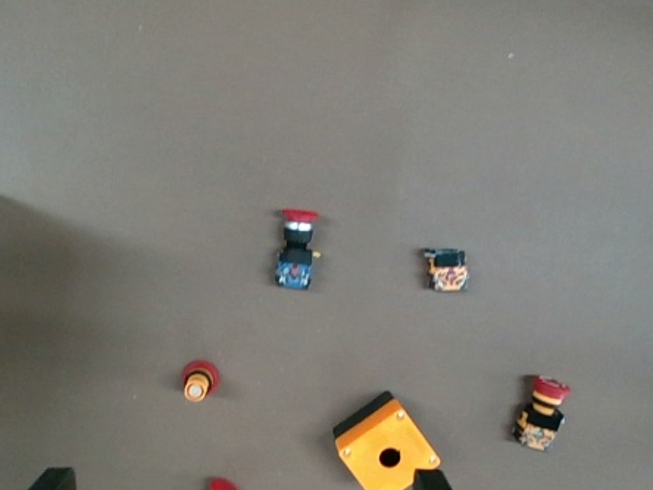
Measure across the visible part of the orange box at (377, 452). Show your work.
True size ≈ 7.9 cm
Edges: (350, 472), (415, 426)
Apparent size = sqrt((415 - 350)^2 + (472 - 426)^2) = 80 px
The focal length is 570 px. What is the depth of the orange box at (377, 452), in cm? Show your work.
Depth = focal length * true size / apparent size = 570 * 7.9 / 80 = 56.3 cm
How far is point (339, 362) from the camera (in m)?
0.61
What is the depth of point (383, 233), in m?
0.60
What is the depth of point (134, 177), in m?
0.58
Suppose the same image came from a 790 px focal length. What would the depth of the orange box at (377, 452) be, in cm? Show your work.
Depth = focal length * true size / apparent size = 790 * 7.9 / 80 = 78.0 cm
